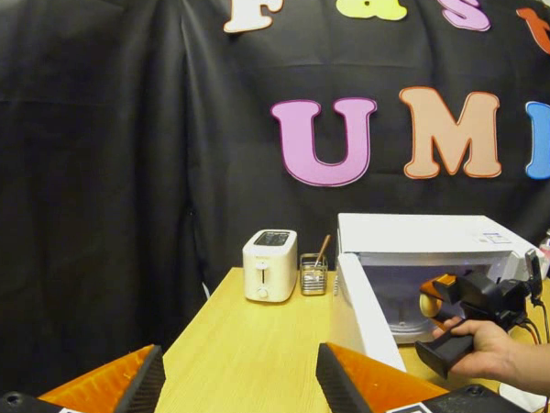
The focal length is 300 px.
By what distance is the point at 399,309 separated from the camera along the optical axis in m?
0.572

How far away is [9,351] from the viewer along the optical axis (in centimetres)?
31.1

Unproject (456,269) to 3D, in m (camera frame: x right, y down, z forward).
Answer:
(0.349, 0.128, 0.471)

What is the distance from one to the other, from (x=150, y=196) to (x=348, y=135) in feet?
1.999

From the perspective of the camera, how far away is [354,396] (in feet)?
0.284

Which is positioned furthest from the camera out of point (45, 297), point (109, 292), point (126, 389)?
point (109, 292)

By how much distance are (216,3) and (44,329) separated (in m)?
1.284

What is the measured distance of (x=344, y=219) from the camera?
650 millimetres

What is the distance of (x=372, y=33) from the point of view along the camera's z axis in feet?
2.458

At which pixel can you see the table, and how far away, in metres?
(246,379), 0.426 metres

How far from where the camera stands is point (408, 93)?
751mm

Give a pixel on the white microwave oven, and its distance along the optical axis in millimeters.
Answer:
(430, 237), 502 millimeters

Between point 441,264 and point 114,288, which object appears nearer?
point 441,264

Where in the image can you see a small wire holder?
(313,273)

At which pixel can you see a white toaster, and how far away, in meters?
[269,265], 0.667 meters

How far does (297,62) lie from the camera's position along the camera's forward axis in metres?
0.827

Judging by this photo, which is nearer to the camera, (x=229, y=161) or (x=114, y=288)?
(x=114, y=288)

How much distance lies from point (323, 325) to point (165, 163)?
66.1 centimetres

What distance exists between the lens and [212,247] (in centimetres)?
95.5

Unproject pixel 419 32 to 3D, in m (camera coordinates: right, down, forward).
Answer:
(0.488, -0.632, 0.703)

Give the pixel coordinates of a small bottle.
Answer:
(547, 246)

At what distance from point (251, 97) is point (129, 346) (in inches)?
35.47
